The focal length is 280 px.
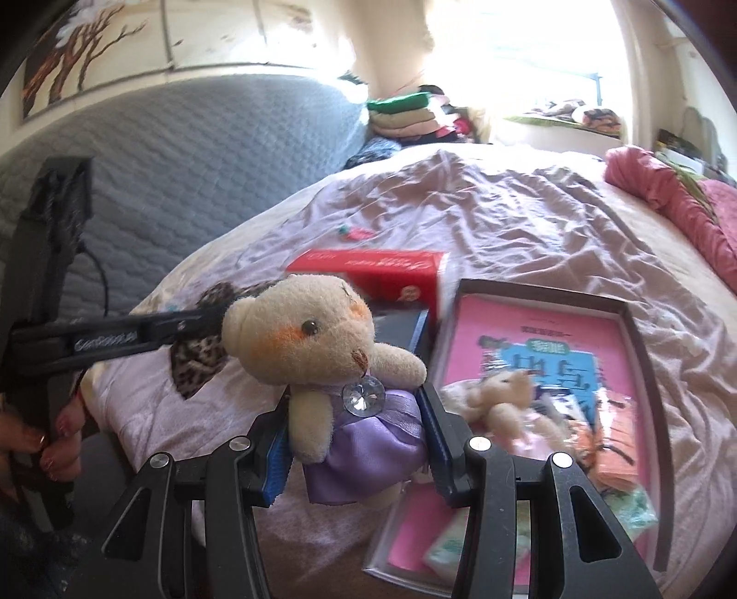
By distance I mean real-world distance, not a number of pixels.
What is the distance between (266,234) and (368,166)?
75.6cm

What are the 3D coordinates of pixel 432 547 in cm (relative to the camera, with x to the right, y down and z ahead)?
(4.2, 14.0, 12.6)

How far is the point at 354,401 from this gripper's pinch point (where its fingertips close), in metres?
0.035

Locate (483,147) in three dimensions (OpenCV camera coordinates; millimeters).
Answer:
(673, -938, 1285)

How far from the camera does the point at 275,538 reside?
0.531 ft

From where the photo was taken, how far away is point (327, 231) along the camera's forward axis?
0.559 metres

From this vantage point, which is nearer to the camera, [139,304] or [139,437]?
[139,437]

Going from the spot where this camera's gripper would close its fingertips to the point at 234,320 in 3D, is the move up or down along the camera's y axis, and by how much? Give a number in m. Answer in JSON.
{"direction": "up", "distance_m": 0.034}

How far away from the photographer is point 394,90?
6.897 ft

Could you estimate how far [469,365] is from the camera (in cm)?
25.6

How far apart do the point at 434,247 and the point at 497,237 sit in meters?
0.129

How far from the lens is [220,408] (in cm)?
26.7

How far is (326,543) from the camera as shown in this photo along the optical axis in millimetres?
155

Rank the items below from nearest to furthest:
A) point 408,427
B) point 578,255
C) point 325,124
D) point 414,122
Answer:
point 408,427 → point 578,255 → point 325,124 → point 414,122

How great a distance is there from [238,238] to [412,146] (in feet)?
4.582

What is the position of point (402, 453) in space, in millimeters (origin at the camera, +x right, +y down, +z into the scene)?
(13, 46, 87)

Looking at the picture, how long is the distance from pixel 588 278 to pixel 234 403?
0.487 meters

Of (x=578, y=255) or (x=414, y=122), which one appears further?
(x=414, y=122)

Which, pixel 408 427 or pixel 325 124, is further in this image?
pixel 325 124

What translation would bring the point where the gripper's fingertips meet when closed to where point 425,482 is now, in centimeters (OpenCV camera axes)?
(4.2, 7.9, 4.0)

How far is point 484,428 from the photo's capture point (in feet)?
0.573

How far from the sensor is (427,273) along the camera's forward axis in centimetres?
25.7

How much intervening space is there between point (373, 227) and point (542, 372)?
0.452 metres

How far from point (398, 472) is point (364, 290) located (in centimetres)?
21.4

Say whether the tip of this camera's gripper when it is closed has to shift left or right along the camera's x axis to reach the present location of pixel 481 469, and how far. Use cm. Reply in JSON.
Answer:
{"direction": "right", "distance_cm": 3.1}

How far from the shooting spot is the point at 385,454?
0.087 metres

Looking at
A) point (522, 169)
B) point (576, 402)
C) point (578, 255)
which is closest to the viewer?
point (576, 402)
